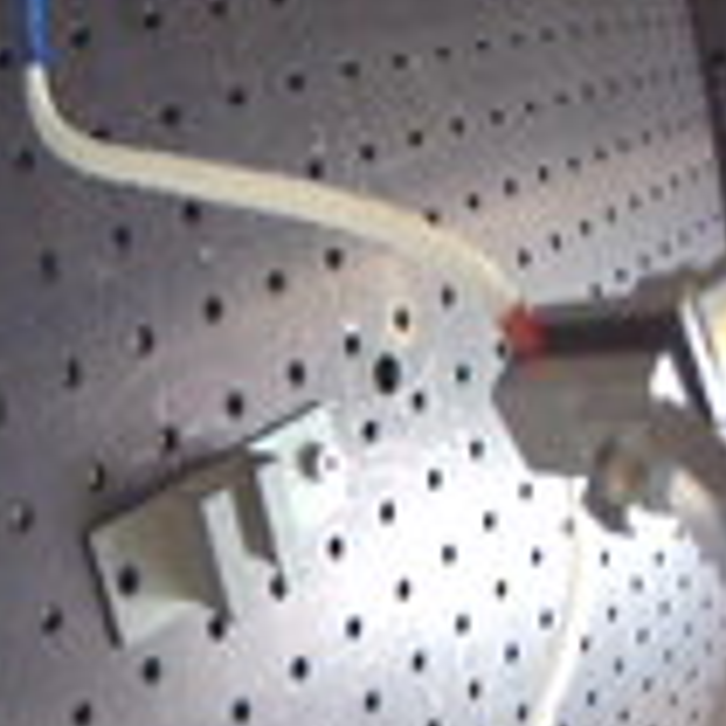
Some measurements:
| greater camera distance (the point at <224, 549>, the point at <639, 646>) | The point at <639, 646> |
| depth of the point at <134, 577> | 21cm |
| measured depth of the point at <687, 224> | 40cm |
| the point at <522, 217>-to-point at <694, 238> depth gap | 9cm |
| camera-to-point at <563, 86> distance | 33cm |
